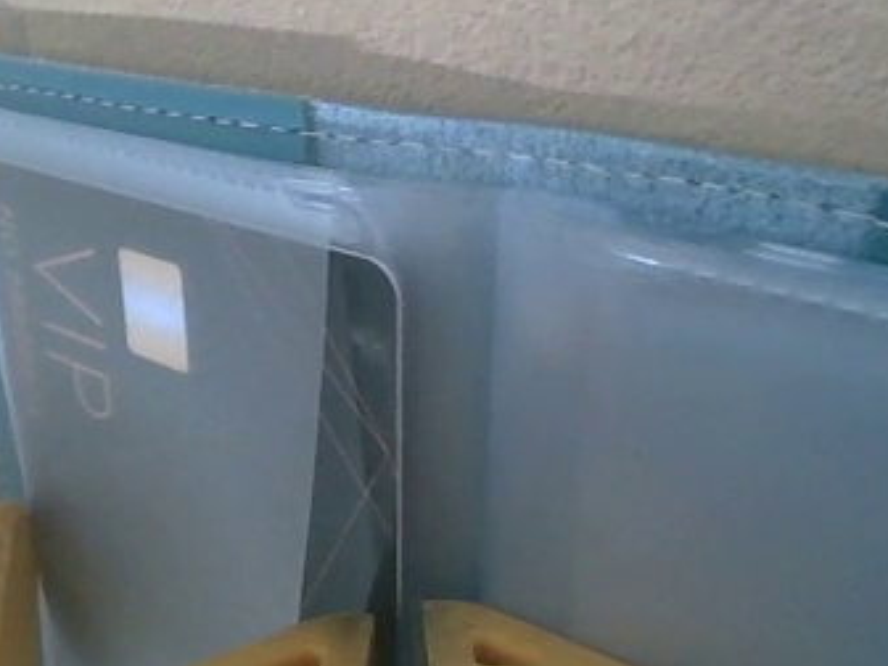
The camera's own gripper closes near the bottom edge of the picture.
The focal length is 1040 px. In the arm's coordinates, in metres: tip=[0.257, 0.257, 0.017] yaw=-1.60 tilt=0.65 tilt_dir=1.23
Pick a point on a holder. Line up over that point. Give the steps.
Holder: at (823, 524)
Going straight down, the gripper lands at: (445, 616)
Error right in the picture ~ 0.034 m
Error up in the picture ~ 0.024 m
Picture right, in the arm's axes = (cos(yaw), sin(yaw)) = (cos(-1.60), sin(-1.60)) = (-0.029, -1.000)
Picture up, in the arm's axes = (-sin(yaw), cos(yaw)) = (1.000, -0.029)
Move = error right * picture right + error up * picture up = 0.034 * (-0.029, -1.000) + 0.024 * (1.000, -0.029) = (0.023, -0.035) m
New position = tip + move = (0.257, 0.257) + (0.023, -0.035) = (0.280, 0.222) m
Length of the move = sqrt(0.023**2 + (-0.035)**2) = 0.042 m
Lined up already (within 0.02 m)? 0.042 >= 0.02, so no
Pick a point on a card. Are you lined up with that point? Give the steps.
Card: at (215, 418)
Going straight down, the gripper lands at: (445, 616)
Error right in the picture ~ -0.021 m
Error up in the picture ~ 0.018 m
Picture right, in the arm's axes = (cos(yaw), sin(yaw)) = (cos(-1.60), sin(-1.60)) = (-0.029, -1.000)
Picture up, in the arm's axes = (-sin(yaw), cos(yaw)) = (1.000, -0.029)
Move = error right * picture right + error up * picture up = -0.021 * (-0.029, -1.000) + 0.018 * (1.000, -0.029) = (0.019, 0.020) m
New position = tip + move = (0.257, 0.257) + (0.019, 0.020) = (0.276, 0.277) m
Length of the move = sqrt(0.019**2 + 0.020**2) = 0.028 m
Lined up (within 0.02 m)? 0.028 >= 0.02, so no
